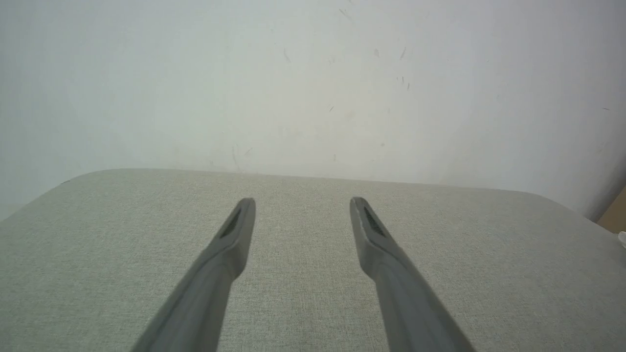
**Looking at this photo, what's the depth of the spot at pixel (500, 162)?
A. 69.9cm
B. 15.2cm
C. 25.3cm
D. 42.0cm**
A. 69.9cm

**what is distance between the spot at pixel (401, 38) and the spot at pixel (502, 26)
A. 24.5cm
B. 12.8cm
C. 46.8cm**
A. 24.5cm

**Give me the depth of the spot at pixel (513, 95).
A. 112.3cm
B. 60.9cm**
B. 60.9cm

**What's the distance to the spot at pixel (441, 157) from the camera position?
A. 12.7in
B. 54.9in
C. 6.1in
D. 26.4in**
D. 26.4in

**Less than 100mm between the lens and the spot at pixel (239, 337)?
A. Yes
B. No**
B. No

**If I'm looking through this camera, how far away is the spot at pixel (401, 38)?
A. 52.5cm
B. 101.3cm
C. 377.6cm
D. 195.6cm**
A. 52.5cm

